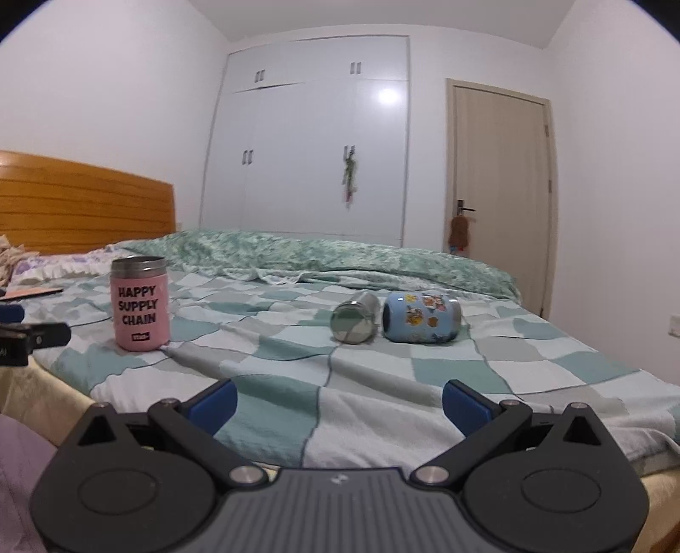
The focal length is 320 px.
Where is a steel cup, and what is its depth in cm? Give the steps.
Pixel: (354, 317)
Opposite edges: (330, 316), (377, 319)
Apparent size = √((377 − 330)² + (319 − 316)²) = 47 px
Real size ≈ 7.2 cm
Distance from the camera = focal length × real size / apparent size = 320 × 7.2 / 47 = 49.0 cm
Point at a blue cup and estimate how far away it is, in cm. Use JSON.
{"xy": [420, 317], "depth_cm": 47.5}
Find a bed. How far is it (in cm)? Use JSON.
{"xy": [382, 383], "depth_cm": 28.8}
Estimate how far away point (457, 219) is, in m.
2.154
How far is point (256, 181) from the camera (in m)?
2.411
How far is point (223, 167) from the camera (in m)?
2.448
